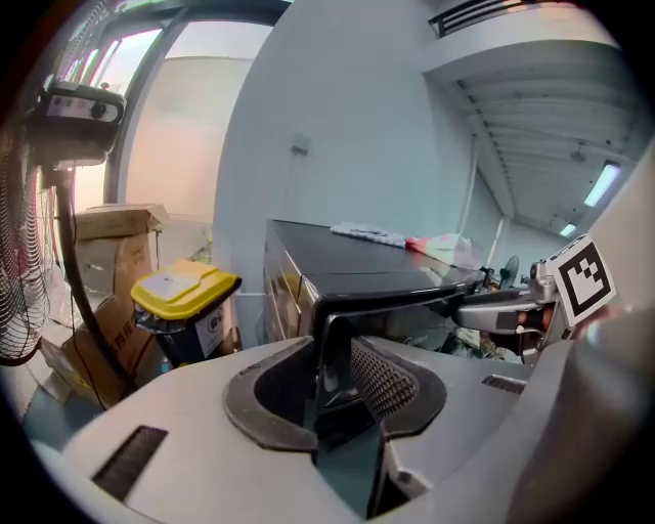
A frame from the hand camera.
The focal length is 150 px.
**Question:** How much distance separates the camera from pixel (228, 232)? Use mm. Just the number.
**Answer:** 681

**Question:** Looking at this photo, what's the depth of pixel (400, 204)? Use mm. Just the number.
**Answer:** 1074

**Question:** What depth would a depth sensor at the camera report for the wall at (357, 123)? Use mm. Just the number.
**Answer:** 733

**Question:** Is pixel (417, 310) more remote from the camera than pixel (334, 319)?
**Answer:** Yes.

**Question:** From the camera, how far is pixel (436, 163)? Use mm. Just the number.
**Answer:** 1098

**Question:** Distance of pixel (333, 192) from the lens? Use mm. Just the number.
**Answer:** 841

